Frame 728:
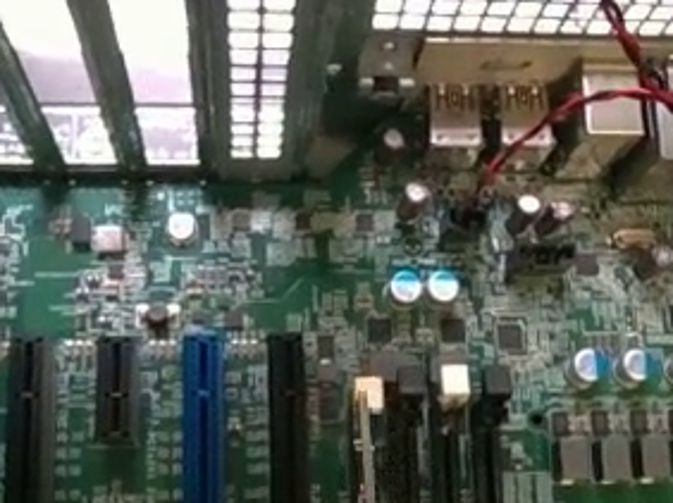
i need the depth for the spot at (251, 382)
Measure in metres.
Approximately 0.230 m.
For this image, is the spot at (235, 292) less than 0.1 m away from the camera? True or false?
False.
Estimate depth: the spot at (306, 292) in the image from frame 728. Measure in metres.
It's 0.239 m away.
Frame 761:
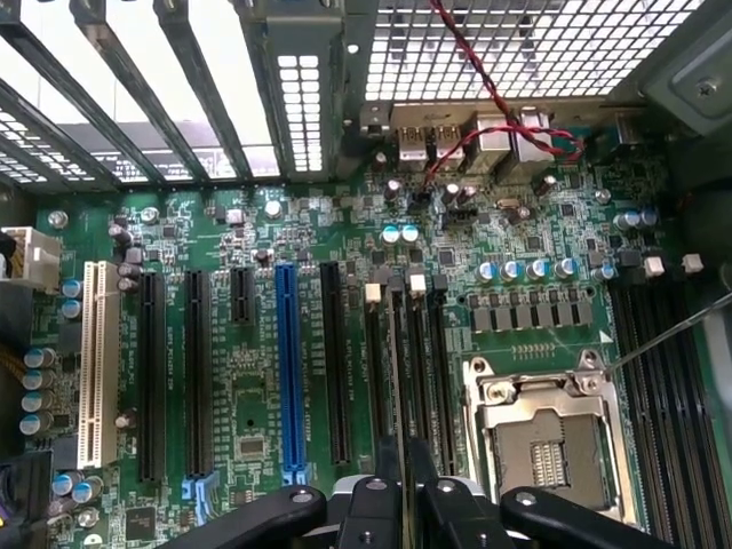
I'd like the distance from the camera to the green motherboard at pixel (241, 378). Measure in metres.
The depth is 0.204 m.
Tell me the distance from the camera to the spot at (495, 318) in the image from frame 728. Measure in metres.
Estimated at 0.241 m.
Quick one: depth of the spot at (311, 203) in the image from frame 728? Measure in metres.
Somewhere near 0.247 m.
